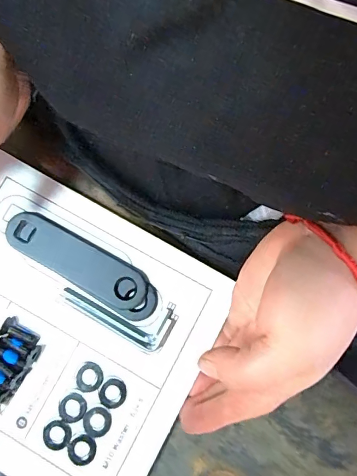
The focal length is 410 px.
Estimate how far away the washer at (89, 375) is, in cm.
28.7
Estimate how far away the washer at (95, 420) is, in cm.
28.1
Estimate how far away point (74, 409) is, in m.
0.28
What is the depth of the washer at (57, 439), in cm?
27.9
